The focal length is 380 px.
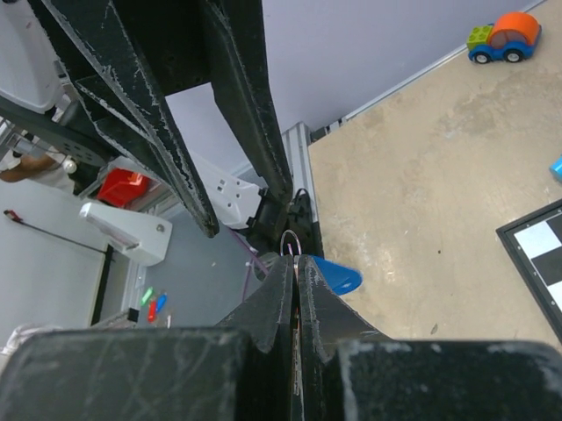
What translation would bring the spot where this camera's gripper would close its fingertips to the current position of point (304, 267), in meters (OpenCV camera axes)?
(0.002, -0.010, -0.024)

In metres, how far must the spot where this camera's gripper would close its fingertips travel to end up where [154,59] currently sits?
0.11

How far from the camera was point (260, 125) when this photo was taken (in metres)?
0.14

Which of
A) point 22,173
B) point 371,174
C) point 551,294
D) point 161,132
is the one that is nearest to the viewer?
point 161,132

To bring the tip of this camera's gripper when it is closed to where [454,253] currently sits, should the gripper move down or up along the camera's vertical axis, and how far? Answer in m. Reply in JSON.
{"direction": "down", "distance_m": 0.030}

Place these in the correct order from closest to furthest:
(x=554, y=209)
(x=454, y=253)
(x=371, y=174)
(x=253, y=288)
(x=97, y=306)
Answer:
(x=554, y=209), (x=454, y=253), (x=371, y=174), (x=253, y=288), (x=97, y=306)

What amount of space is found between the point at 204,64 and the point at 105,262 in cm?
313.3

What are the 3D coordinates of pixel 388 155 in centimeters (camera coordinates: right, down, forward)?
(18.4, -9.4, 64.5)

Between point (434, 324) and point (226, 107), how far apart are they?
1.376 ft

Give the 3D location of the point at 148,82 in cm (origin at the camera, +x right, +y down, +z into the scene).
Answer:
(-4.2, -4.1, 12.4)

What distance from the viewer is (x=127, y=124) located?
0.16 metres

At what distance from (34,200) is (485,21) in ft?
9.83

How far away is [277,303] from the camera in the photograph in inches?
3.73

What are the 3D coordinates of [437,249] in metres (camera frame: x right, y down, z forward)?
(0.215, 0.054, 0.511)

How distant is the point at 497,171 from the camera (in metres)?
0.51

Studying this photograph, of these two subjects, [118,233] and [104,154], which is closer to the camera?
[104,154]

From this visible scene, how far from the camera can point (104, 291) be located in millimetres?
2851

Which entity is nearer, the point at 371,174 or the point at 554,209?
the point at 554,209

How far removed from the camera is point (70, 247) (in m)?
2.82

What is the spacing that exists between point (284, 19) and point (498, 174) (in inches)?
17.04

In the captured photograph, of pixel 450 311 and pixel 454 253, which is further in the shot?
pixel 454 253

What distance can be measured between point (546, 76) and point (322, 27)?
364 mm

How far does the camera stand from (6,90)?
381 mm

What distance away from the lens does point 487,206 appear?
492mm

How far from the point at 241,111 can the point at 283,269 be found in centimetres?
6.3

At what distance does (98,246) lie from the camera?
301.2 cm

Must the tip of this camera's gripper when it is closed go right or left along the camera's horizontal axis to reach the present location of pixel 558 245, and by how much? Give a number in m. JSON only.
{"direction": "right", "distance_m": 0.300}
